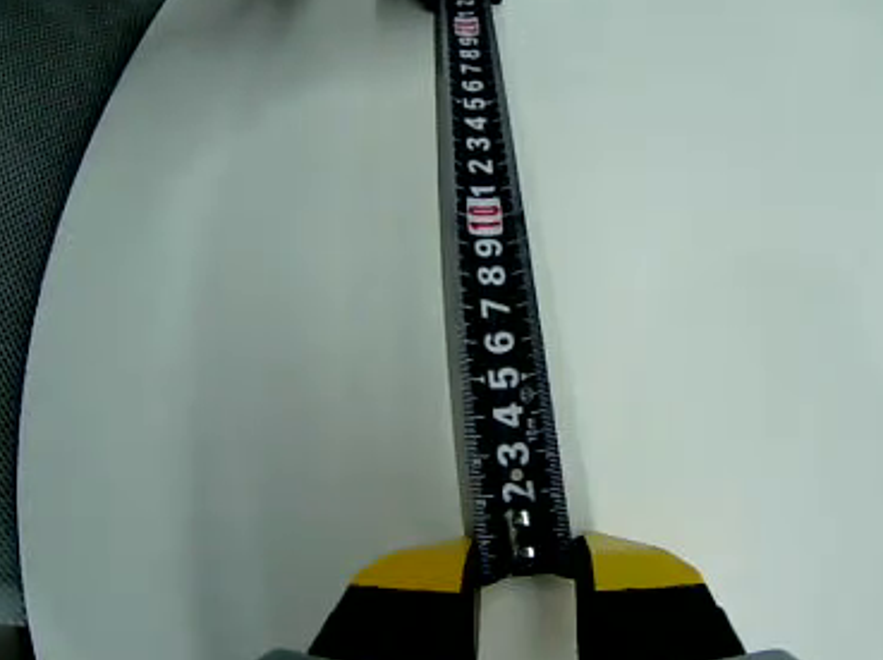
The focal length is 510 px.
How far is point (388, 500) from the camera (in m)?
0.13
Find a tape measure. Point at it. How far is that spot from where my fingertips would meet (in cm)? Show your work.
Where the fingertips would meet: at (526, 532), depth ≈ 12.5 cm
Tape measure: at (501, 388), depth ≈ 13.0 cm
Forward = object depth − fingertip depth = 13.0 − 12.5 = 0.5 cm
Right of the fingertips ≈ -0.7 cm
Down from the fingertips ≈ -3.9 cm
Distance = √(forward² + right² + down²) = √(0.5² + (-0.7)² + (-3.9)²) = 4.0 cm
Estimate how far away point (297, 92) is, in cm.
19.4
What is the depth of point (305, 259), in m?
0.16
